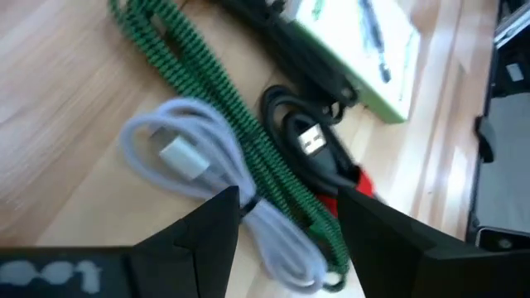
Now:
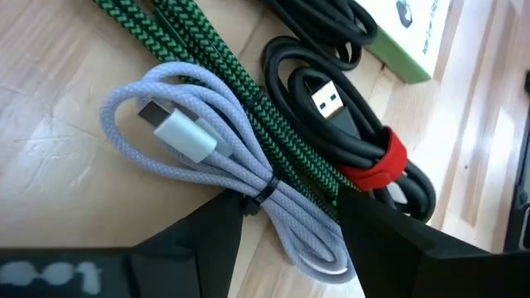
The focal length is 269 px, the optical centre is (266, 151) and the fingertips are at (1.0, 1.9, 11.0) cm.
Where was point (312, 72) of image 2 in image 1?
[302, 117]
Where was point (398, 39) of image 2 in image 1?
[379, 90]
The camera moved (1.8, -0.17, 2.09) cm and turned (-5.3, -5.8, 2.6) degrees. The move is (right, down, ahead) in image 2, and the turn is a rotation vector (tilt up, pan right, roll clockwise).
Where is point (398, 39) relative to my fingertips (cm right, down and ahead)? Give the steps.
Match in image 1: (379, 90)
Lens distortion: small, but there's too little parallax to triangulate reliably
Estimated depth ≈ 13.5 cm
Right of the camera = (x - centre x) × depth / focal length = (398 - 266) × 13.5 / 269 = 6.6 cm
Down from the camera = (y - centre y) × depth / focal length = (39 - 151) × 13.5 / 269 = -5.6 cm
From the fingertips = (right, down, depth) - fingertips = (6.6, -5.6, 13.5) - (1.0, 1.9, 11.0) = (5.6, -7.5, 2.5) cm
Between the fingers? no
